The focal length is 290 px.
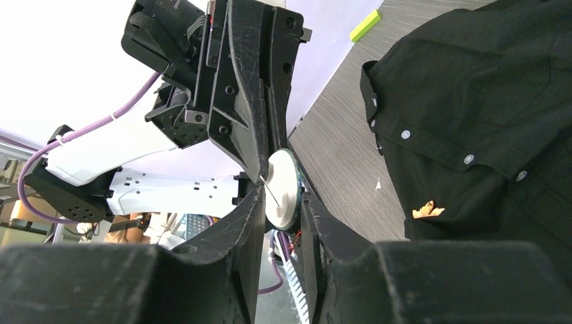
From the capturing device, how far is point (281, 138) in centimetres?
17.8

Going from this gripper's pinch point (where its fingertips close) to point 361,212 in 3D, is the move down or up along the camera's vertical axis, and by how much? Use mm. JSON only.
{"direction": "down", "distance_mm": 60}

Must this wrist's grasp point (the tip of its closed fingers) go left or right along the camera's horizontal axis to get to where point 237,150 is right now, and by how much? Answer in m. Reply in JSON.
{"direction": "left", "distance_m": 0.033}

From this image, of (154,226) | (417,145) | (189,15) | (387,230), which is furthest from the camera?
(154,226)

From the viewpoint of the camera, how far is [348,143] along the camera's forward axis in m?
0.547

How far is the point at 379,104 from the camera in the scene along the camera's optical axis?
448mm

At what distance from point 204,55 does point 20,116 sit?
60.0 centimetres

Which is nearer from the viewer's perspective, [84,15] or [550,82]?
[550,82]

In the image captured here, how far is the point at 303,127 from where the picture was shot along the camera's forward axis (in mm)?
707

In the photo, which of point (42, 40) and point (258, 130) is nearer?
point (258, 130)

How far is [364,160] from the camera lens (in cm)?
49.4

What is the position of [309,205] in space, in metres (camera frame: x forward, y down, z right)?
(0.116, 0.017, 0.009)

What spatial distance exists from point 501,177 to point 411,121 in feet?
0.446

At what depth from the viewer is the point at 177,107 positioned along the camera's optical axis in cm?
30.6

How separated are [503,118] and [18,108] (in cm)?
80.9

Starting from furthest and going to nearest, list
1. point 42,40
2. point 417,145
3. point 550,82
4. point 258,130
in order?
point 42,40, point 417,145, point 550,82, point 258,130

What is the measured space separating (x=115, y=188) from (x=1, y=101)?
35.1 centimetres

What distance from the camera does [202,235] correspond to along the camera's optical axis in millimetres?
87

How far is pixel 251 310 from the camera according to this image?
0.100 meters

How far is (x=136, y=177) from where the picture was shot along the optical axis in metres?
0.457

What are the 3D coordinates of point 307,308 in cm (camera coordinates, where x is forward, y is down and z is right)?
(46.8, 23.4, 3.2)

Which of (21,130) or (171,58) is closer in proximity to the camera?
(171,58)

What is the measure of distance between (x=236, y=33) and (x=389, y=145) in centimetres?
29.0

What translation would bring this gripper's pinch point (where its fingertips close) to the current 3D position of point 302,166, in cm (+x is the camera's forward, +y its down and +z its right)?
(49.9, -1.0, 3.6)

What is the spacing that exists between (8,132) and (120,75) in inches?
9.88

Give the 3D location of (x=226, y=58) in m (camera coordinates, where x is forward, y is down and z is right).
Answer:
(0.203, -0.073, -0.043)

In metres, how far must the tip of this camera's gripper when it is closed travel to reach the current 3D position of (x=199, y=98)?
0.119
